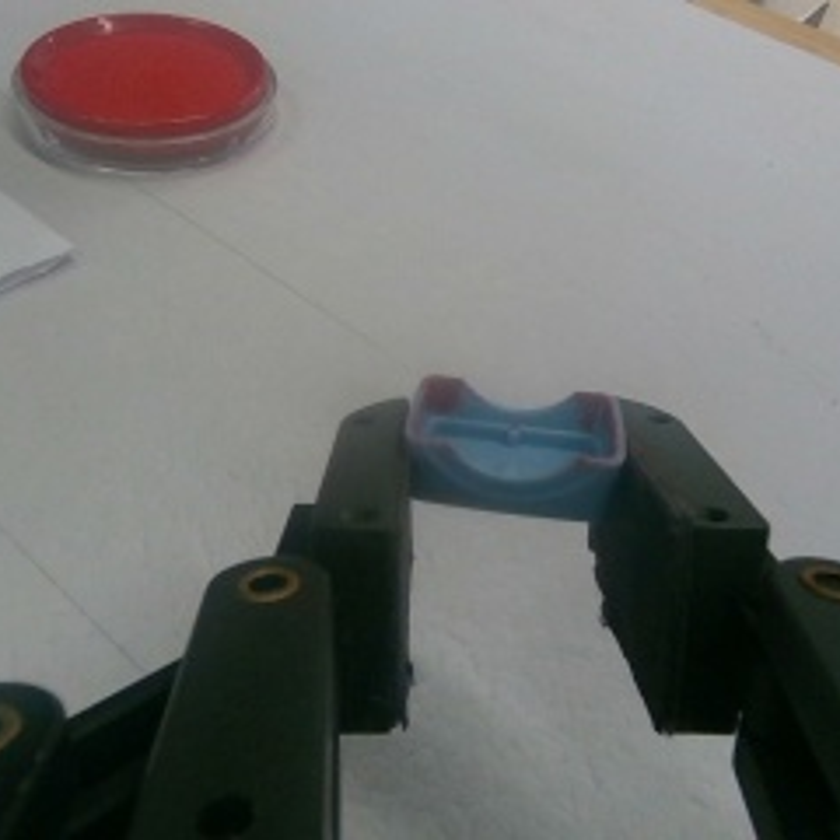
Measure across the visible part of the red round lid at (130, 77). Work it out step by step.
Physical size ≈ 7.5 cm
Edge pixels: (19, 77), (271, 77)
Size in the image = 271 - 19 = 252 px
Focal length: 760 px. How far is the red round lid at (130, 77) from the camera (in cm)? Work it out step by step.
Distance from the camera = focal length · physical size / size in the image = 760 · 7.5 / 252 = 22.6 cm
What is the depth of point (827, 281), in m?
0.24
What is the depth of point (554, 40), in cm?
32.7
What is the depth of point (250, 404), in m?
0.18
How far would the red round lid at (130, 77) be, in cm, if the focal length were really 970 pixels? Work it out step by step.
Distance from the camera = focal length · physical size / size in the image = 970 · 7.5 / 252 = 28.9 cm
